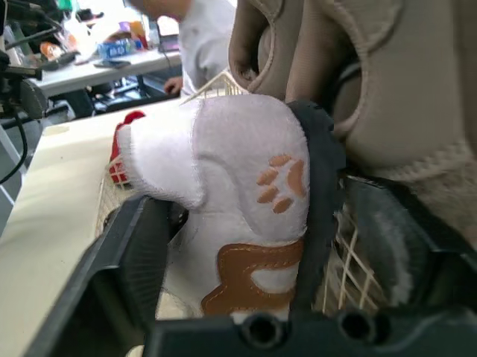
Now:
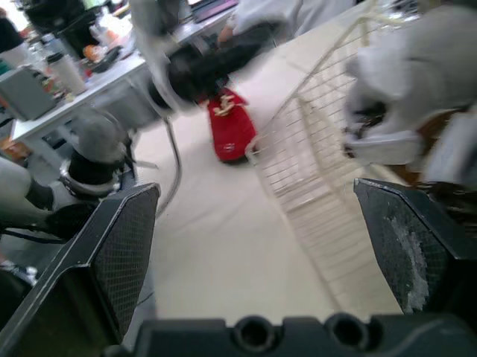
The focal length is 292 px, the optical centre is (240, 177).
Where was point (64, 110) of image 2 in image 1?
out of view
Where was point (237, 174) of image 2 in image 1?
[120, 197]
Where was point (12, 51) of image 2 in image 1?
out of view
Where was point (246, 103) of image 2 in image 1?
hidden
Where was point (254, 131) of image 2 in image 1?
hidden
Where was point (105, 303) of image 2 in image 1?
on the gripper
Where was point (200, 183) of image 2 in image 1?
[82, 198]
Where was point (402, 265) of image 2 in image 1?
on the gripper
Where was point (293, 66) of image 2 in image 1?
hidden
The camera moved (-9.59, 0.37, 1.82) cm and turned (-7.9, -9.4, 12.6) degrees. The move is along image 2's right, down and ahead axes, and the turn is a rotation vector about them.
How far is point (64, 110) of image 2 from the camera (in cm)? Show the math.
Same point in image 1: out of view, so can't triangulate
Estimated depth ≈ 106.2 cm
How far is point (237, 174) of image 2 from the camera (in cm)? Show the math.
Same point in image 1: (120, 197)
Lens distortion: small
Without the rotation = (120, 197) rotated by (7.9, 9.4, -12.6) degrees = (176, 176)
Shift in x = 176 - 237 = -61 px
Pixels from centre = 176 - 240 = -64 px
Depth = (focal length × move right - pixels from centre × move ahead) / shift = (292 × (-9.59) - (-64) × 1.82) / (-61) = (-2800.28 - (-116.48)) / (-61) = -2683.8 / (-61) = 44.0 cm
